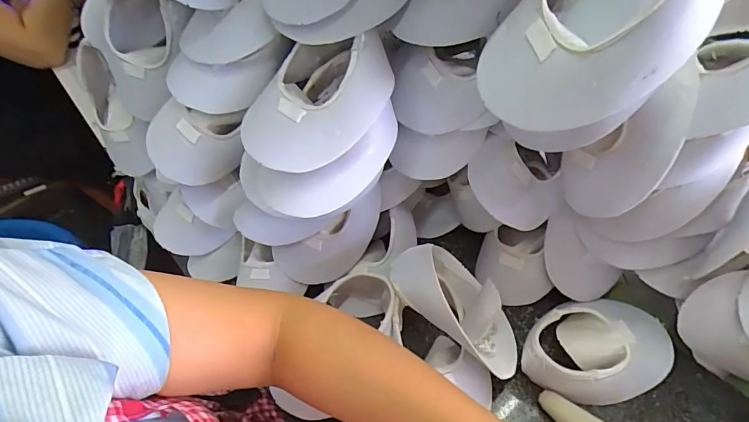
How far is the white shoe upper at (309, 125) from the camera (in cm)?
35.6
